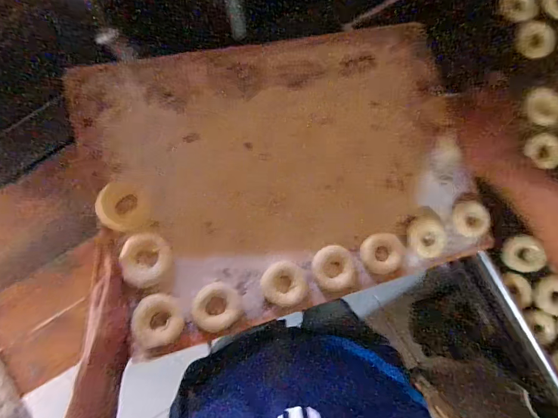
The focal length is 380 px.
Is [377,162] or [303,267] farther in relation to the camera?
[377,162]

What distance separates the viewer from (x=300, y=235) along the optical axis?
59.3 cm

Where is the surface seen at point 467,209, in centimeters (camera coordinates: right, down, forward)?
(32.0, 0.2, 63.9)

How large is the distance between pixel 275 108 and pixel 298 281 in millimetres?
274

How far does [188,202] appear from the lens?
0.56m

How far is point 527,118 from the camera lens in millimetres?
760

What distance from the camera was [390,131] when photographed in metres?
0.62

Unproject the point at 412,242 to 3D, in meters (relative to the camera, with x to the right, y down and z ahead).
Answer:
(0.217, 0.055, 0.610)

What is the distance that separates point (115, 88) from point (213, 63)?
146 mm

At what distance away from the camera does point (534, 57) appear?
745 mm

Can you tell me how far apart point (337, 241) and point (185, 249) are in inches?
9.22

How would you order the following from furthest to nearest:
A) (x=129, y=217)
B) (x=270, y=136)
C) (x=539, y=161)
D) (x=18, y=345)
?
1. (x=18, y=345)
2. (x=539, y=161)
3. (x=270, y=136)
4. (x=129, y=217)

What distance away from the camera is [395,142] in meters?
0.63

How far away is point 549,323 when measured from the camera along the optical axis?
2.392 ft

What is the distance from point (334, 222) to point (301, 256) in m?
0.08

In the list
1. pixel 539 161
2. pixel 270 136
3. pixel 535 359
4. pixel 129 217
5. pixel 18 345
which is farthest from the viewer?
pixel 18 345

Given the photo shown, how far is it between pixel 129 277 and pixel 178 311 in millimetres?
81

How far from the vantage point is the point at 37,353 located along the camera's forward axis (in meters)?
0.91

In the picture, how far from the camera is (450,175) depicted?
641 mm

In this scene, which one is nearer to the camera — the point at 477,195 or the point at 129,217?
the point at 129,217

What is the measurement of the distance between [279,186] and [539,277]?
0.55 m

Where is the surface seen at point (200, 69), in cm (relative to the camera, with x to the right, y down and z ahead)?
(-11.9, -21.0, 56.7)
